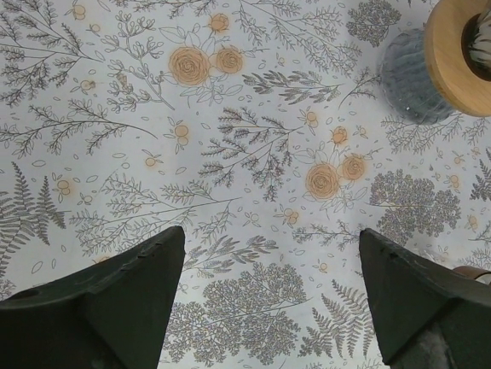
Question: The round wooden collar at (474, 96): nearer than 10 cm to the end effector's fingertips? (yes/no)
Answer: no

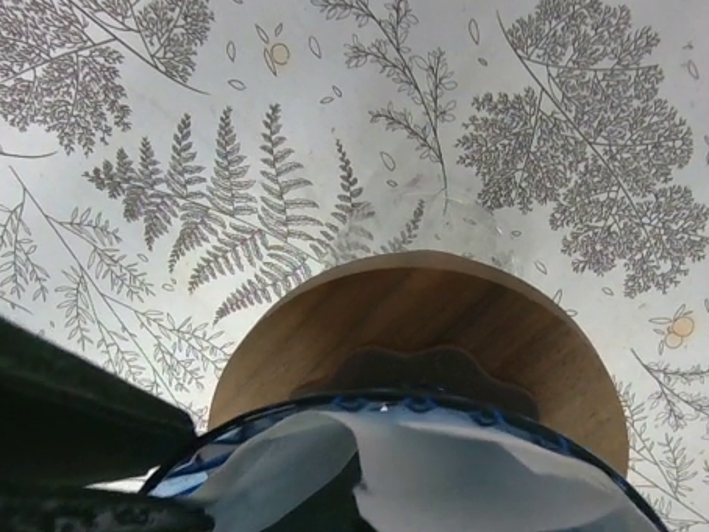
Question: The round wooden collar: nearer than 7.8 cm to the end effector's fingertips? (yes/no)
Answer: yes

